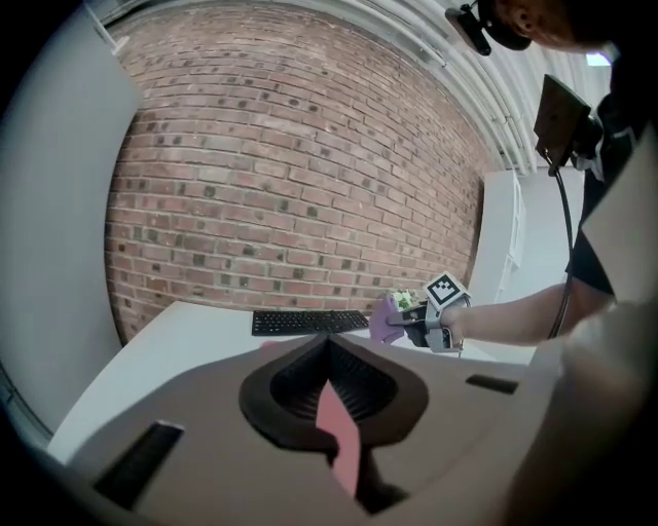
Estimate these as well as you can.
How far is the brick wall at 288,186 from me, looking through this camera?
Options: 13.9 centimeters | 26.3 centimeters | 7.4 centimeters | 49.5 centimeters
49.5 centimeters
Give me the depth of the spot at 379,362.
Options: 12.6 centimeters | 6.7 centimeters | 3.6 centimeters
6.7 centimeters
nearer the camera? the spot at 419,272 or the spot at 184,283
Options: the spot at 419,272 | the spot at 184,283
the spot at 184,283
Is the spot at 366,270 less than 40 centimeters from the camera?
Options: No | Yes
No
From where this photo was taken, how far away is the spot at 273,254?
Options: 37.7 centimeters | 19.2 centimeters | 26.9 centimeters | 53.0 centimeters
53.0 centimeters
